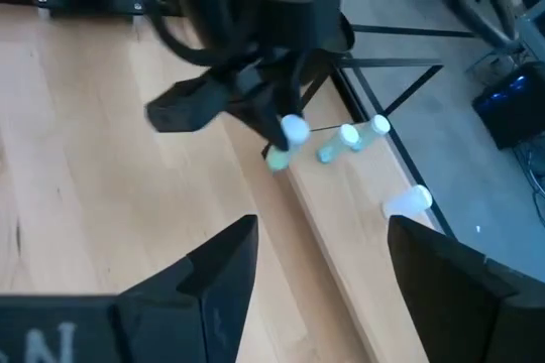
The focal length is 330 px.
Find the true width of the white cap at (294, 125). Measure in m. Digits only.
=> 0.02
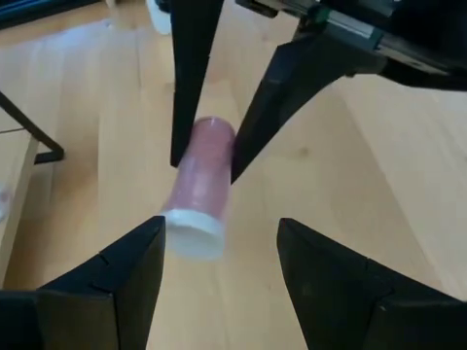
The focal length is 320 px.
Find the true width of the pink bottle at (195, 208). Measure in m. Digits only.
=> 0.02
